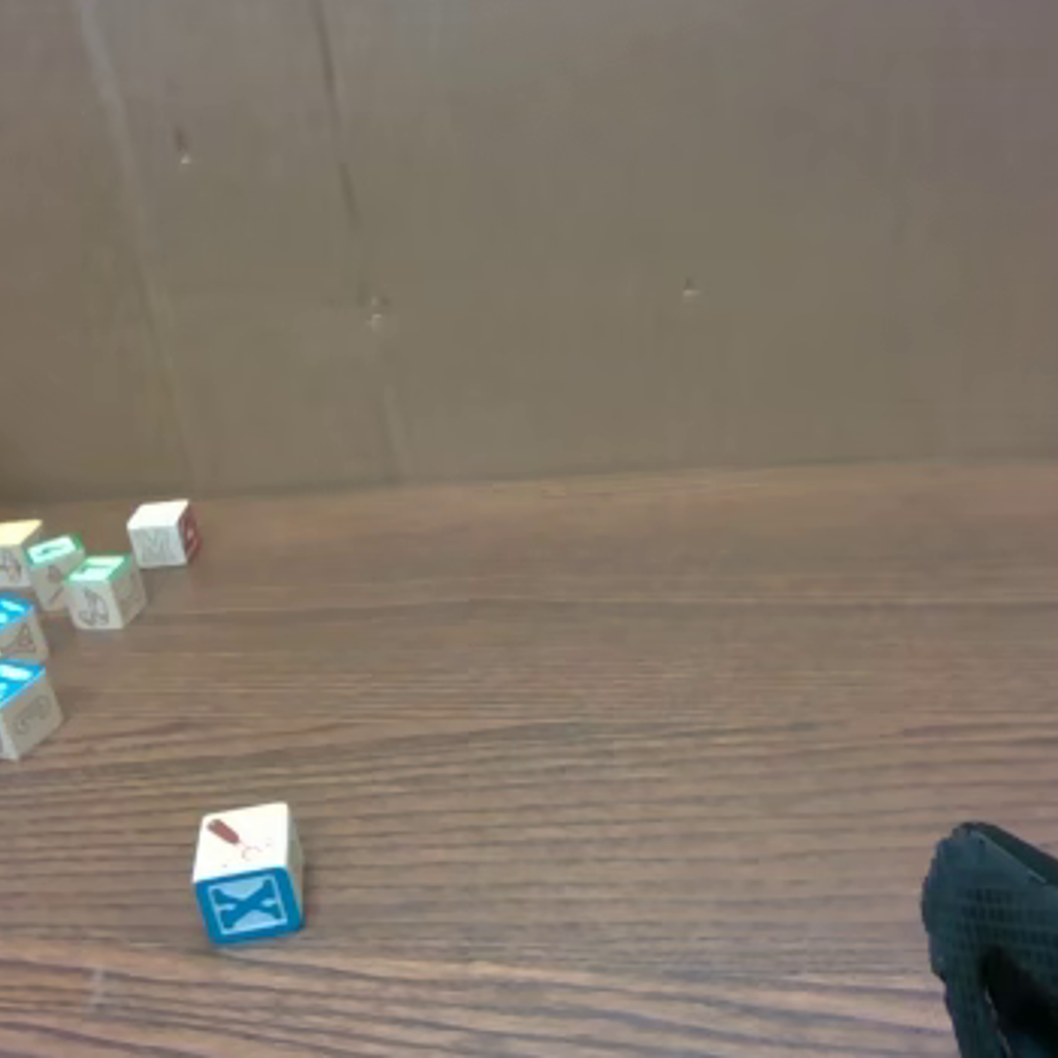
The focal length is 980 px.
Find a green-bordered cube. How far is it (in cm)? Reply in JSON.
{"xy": [101, 587], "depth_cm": 51.7}
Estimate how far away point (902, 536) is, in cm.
51.0
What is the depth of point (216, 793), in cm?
39.5
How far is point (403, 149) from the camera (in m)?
0.564
